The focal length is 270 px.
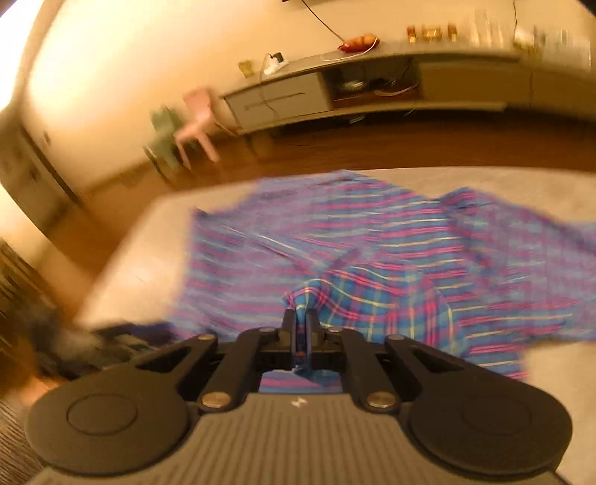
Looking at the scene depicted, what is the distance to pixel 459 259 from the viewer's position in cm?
23.7

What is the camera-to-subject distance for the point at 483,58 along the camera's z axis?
2.604 feet

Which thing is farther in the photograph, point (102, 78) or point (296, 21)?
point (102, 78)

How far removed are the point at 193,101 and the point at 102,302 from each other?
1.968m

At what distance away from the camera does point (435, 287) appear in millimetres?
230

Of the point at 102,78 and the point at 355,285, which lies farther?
the point at 102,78

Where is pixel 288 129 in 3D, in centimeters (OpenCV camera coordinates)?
(-6.2, -83.3, 178.3)

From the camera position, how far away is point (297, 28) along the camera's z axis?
1.276 meters

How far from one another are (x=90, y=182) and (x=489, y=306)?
4.581 metres

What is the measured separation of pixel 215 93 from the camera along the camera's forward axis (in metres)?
1.811

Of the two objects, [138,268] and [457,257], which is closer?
[457,257]

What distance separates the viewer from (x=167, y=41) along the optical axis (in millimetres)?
1463

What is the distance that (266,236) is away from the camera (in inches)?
13.76

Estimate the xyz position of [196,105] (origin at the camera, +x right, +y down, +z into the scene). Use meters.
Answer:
(-0.805, -1.157, 1.879)

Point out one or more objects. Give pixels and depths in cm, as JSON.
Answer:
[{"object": "plaid shirt", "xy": [373, 261], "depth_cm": 27.6}, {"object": "bed", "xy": [149, 254], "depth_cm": 47.0}]

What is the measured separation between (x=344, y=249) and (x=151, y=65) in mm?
2380

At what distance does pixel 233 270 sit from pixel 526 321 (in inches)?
12.79

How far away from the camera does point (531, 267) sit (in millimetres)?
194
